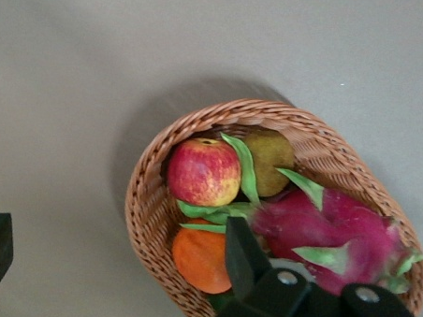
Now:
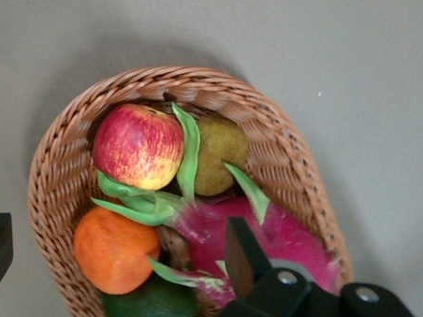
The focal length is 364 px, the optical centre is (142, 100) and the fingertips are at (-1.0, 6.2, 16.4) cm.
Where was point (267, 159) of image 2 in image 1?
[311, 153]
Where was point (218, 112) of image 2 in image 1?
[259, 125]
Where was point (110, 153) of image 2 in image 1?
[185, 186]
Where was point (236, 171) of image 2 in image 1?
[287, 172]
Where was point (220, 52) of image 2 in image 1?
[247, 75]
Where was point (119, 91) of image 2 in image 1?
[177, 136]
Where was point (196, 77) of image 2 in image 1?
[234, 108]
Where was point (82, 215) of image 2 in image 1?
[174, 236]
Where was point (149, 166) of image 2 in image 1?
[218, 188]
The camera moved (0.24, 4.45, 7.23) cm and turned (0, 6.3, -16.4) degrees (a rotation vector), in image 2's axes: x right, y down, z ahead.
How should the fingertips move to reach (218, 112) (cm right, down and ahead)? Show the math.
Match in image 1: (259, 125)
Lens distortion: small
With the camera's turn undone = (259, 125) rotated by (0, -6.3, 16.4) degrees = (205, 150)
Shift in y = 150 - 112 = 38 px
Pixels from centre = 150 - 100 = 50 px
Depth = (focal length * move down - pixels from centre * move ahead) / shift = (364 * 4.45 - 50 * 7.23) / 38 = (1619.8 - 361.5) / 38 = 1258.3 / 38 = 33.1 cm
Right of the camera = (x - centre x) * depth / focal length = (218 - 142) * 33.1 / 364 = 6.9 cm
Down from the camera = (y - centre y) * depth / focal length = (112 - 100) * 33.1 / 364 = 1.1 cm
Offset = (right, down, depth) - fingertips = (6.9, 1.1, 33.1) - (-1.0, 6.2, 16.4) = (7.9, -5.1, 16.7) cm
Between the fingers? no
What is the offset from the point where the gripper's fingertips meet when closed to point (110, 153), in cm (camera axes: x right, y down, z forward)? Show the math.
Match in image 1: (185, 186)
Lens distortion: small
With the camera's turn undone = (185, 186) rotated by (0, -6.3, 16.4) degrees = (119, 189)
Shift in y = 189 - 153 = 36 px
Pixels from centre = 189 - 100 = 89 px
Depth = (focal length * move down - pixels from centre * move ahead) / shift = (364 * 4.45 - 89 * 7.23) / 36 = (1619.8 - 643.47) / 36 = 976.33 / 36 = 27.1 cm
Right of the camera = (x - centre x) * depth / focal length = (110 - 142) * 27.1 / 364 = -2.4 cm
Down from the camera = (y - centre y) * depth / focal length = (153 - 100) * 27.1 / 364 = 3.9 cm
Offset = (right, down, depth) - fingertips = (-2.4, 3.9, 27.1) - (-1.0, 6.2, 16.4) = (-1.4, -2.3, 10.7) cm
Between the fingers? no
